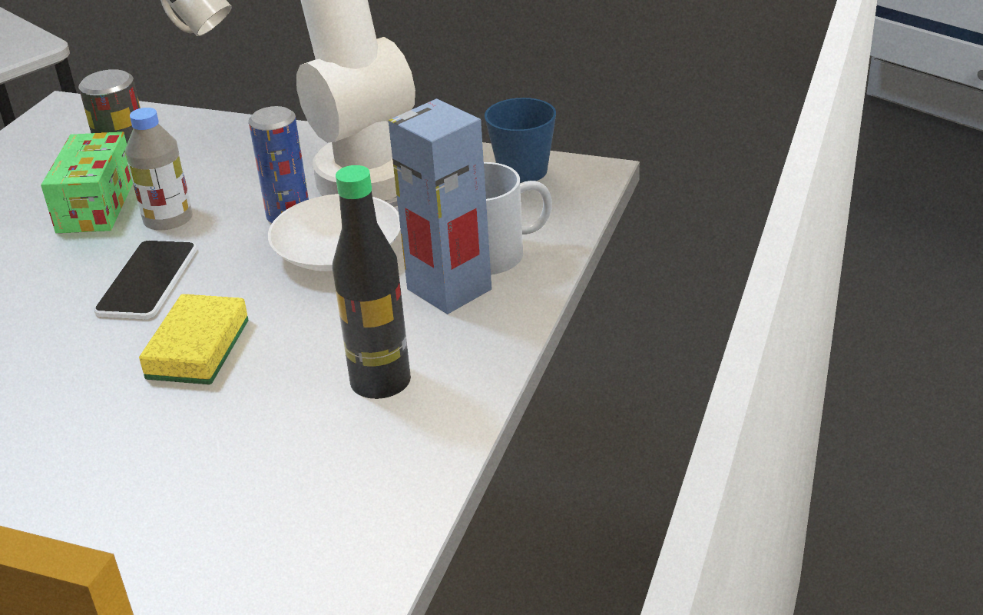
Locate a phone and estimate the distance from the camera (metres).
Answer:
(146, 280), 1.375 metres

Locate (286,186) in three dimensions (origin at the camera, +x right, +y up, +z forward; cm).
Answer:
(-23.5, 13.9, 143.3)

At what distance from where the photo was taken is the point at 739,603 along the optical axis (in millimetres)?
799

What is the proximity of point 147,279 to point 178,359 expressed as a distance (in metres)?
0.19

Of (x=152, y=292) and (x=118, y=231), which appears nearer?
(x=152, y=292)

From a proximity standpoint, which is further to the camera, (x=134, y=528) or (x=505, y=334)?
(x=505, y=334)

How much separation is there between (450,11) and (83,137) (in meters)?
2.36

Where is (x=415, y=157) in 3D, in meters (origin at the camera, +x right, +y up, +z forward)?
(-0.075, 0.146, 1.222)

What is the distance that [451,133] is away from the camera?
1.20 metres

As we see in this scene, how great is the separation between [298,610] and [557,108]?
2356 millimetres

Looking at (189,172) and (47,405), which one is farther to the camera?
(189,172)

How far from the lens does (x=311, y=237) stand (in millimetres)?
1436

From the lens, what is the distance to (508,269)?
1367mm

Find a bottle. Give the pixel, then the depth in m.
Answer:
(369, 293), 1.129 m

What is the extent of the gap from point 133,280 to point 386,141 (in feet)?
1.11

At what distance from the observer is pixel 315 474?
1119mm

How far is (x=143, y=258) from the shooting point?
141.2 cm

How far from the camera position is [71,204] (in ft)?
4.79

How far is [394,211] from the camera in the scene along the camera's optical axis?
1423 mm
